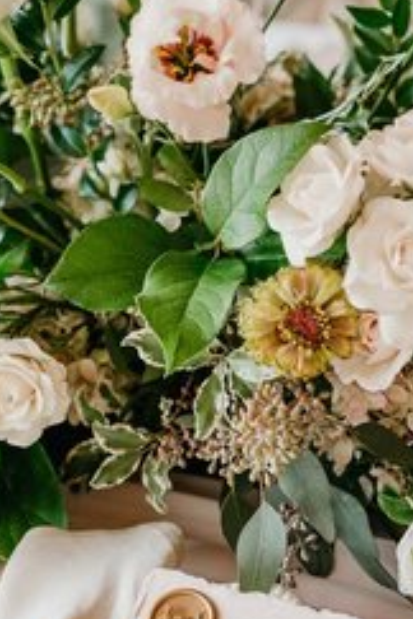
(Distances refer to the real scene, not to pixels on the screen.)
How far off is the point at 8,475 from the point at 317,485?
20 cm

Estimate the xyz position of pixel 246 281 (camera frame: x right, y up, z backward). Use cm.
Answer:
(2, 2, -96)

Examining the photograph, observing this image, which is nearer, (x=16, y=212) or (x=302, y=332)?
(x=302, y=332)

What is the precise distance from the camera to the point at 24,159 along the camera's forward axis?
1.09 m

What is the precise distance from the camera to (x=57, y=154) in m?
1.12

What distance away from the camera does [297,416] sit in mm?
927

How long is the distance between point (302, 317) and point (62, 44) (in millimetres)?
299

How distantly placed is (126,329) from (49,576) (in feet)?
0.59

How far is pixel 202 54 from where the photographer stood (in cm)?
90

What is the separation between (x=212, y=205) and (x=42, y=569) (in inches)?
9.0

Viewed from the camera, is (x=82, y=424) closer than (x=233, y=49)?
No

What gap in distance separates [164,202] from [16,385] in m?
0.14

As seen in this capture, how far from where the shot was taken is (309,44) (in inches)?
67.5

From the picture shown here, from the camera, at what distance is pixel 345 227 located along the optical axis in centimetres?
90

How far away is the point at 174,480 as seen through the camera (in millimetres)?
1080

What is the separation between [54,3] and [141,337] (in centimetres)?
22

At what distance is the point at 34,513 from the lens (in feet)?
3.27

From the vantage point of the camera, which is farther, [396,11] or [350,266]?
[396,11]

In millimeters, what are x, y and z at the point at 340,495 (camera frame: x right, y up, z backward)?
(80, -110, -967)

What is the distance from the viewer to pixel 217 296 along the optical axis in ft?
3.00

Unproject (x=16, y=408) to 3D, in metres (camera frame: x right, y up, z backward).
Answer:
(-0.11, -0.06, -0.94)
